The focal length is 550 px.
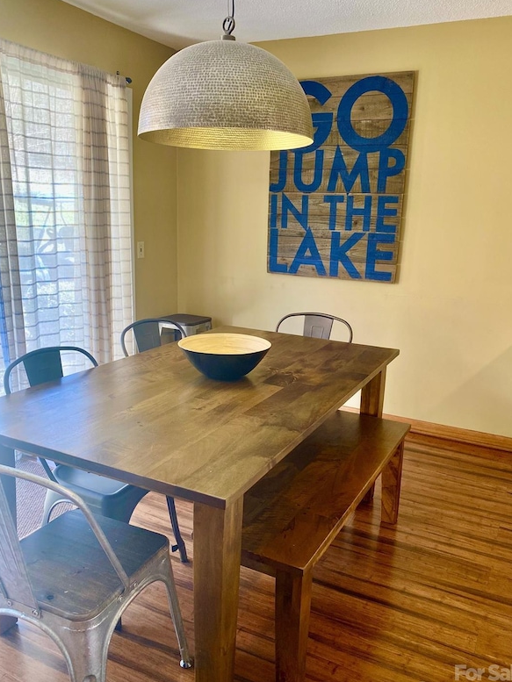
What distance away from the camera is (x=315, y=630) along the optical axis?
6.23ft

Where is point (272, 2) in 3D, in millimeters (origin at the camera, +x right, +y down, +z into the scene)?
(90, -1825, 2947)

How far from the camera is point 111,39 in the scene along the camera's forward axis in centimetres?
335

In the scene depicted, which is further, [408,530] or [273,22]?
[273,22]

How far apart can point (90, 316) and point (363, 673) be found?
2478mm

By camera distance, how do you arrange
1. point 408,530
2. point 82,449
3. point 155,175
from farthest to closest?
point 155,175, point 408,530, point 82,449

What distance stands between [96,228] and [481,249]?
2.35 meters

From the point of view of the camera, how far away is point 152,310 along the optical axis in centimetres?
407

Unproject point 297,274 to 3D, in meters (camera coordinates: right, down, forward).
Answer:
(0.29, -0.47, 3.85)

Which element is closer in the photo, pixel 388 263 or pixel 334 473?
pixel 334 473

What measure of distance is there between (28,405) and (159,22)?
267cm

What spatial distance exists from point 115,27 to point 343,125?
1532mm

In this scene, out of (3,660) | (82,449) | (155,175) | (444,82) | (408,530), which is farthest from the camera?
(155,175)

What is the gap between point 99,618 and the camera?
1342 millimetres

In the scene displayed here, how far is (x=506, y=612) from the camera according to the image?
6.55ft

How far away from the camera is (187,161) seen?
412 centimetres

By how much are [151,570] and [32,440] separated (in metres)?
0.49

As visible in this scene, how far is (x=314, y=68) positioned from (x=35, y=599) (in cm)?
342

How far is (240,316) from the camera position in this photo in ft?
13.7

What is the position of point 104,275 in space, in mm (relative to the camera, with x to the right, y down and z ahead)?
(-950, -415, 3461)

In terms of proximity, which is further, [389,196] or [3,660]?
[389,196]

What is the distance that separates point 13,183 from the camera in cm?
284

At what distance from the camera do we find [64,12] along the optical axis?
303cm
